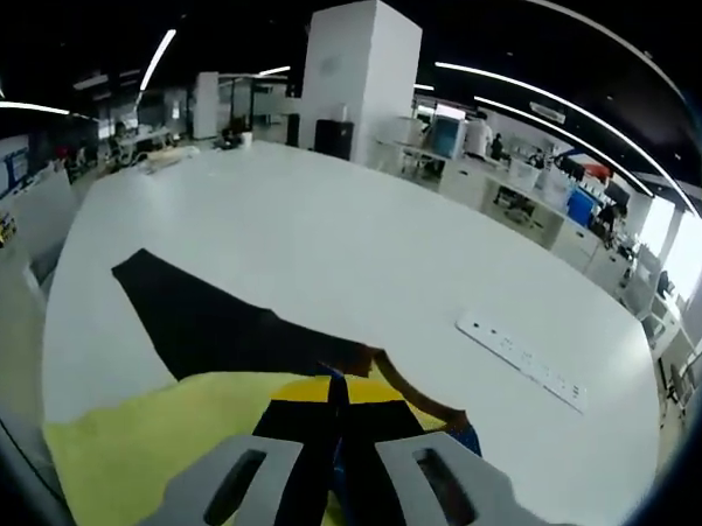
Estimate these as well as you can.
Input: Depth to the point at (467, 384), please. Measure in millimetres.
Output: Seen from the camera, the point at (467, 384) lies at a depth of 252 mm.
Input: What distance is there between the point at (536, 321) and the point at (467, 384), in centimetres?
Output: Going straight from the point at (536, 321) to the point at (467, 384) covers 23.5 cm.
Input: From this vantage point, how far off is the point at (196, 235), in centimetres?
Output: From the viewpoint of this photo, the point at (196, 235) is 43.2 cm away.
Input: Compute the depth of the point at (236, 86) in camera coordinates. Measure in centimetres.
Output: In camera coordinates, the point at (236, 86) has a depth of 479.9 cm.
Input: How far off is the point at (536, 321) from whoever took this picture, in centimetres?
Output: The range from the camera to the point at (536, 321) is 35.8 cm.
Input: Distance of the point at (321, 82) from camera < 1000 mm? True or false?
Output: False
